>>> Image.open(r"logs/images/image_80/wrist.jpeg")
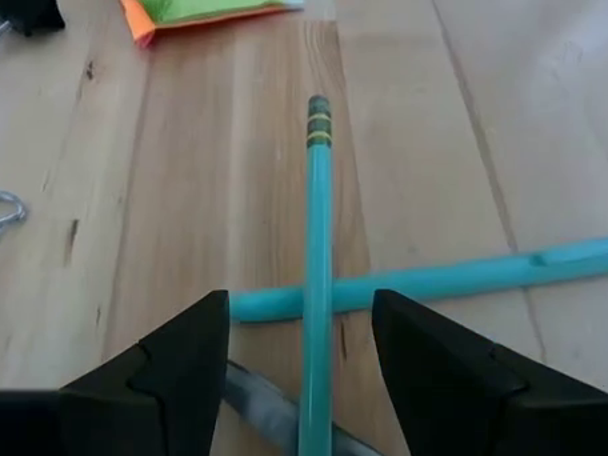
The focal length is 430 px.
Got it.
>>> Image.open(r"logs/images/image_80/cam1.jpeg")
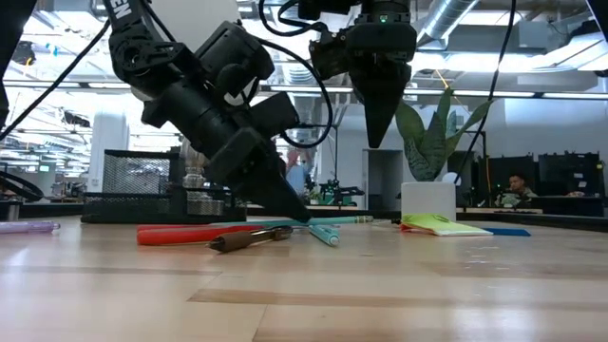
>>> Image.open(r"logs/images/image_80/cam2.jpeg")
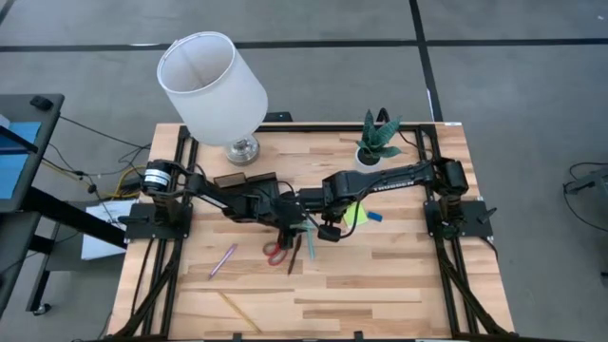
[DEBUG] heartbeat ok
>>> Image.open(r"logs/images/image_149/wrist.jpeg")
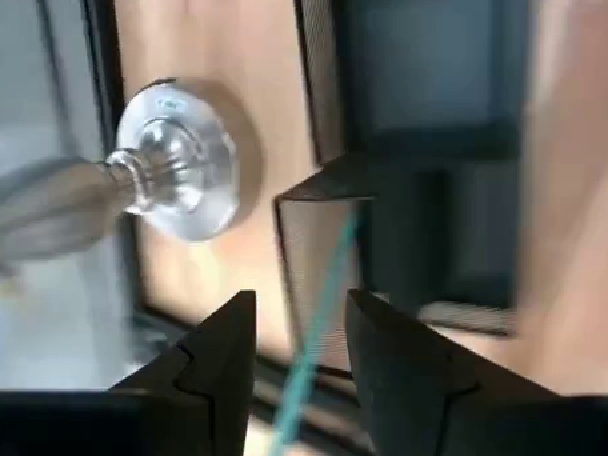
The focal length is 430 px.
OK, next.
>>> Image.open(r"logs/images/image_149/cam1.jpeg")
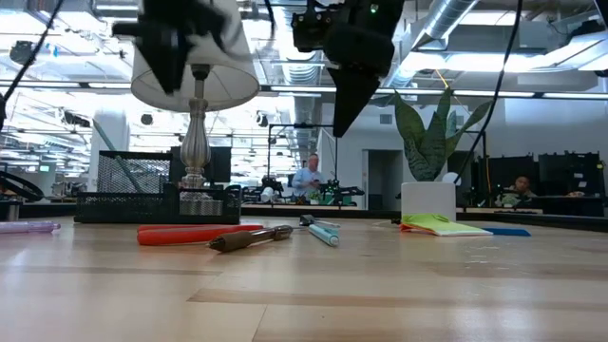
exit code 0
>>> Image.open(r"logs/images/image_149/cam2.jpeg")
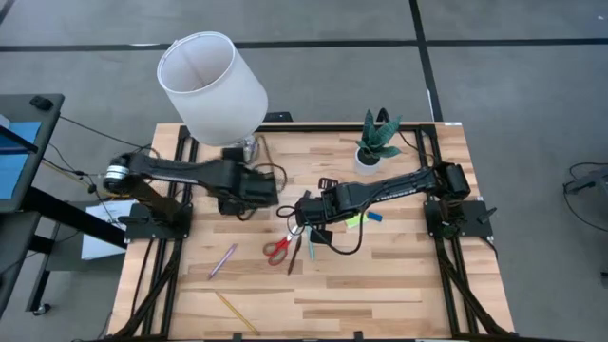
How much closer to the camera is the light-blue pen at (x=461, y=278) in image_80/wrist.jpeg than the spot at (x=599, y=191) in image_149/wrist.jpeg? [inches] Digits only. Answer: 4.4
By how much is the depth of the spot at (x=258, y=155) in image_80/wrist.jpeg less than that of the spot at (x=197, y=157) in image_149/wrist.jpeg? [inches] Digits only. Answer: 6.2
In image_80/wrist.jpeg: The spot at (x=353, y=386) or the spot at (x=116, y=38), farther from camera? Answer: spot at (x=116, y=38)
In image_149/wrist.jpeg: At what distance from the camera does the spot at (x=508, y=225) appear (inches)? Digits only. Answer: 10.4
